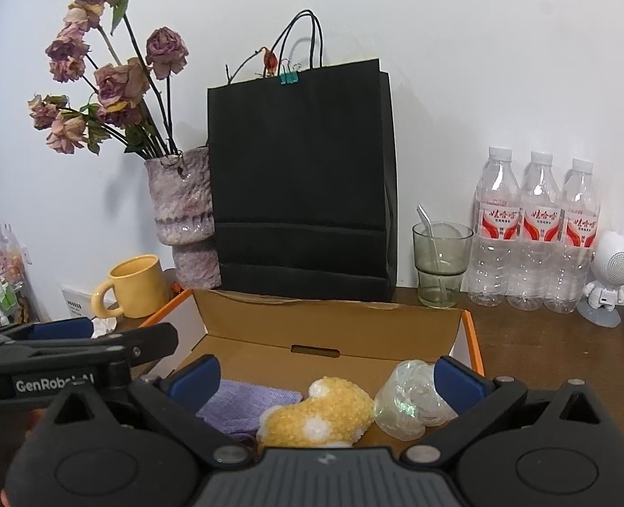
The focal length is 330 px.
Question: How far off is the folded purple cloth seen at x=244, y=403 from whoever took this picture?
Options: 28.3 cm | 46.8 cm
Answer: 28.3 cm

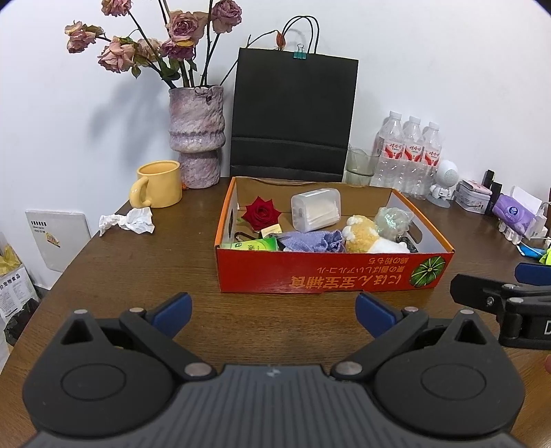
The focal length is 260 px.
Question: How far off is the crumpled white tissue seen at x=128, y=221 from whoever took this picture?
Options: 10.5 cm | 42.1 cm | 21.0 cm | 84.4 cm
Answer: 42.1 cm

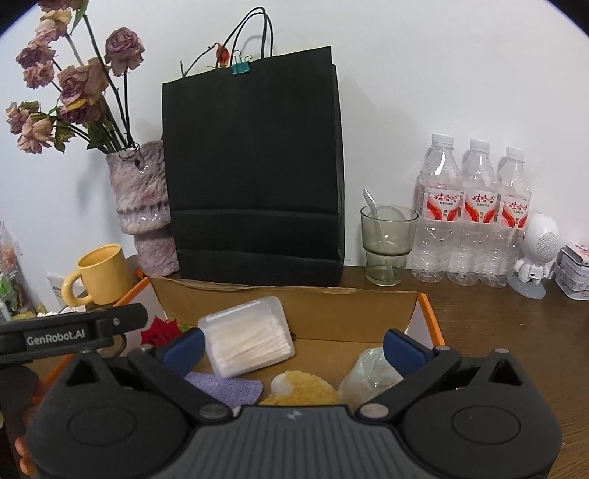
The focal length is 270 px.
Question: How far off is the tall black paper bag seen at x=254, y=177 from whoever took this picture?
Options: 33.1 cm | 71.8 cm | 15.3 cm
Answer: 33.1 cm

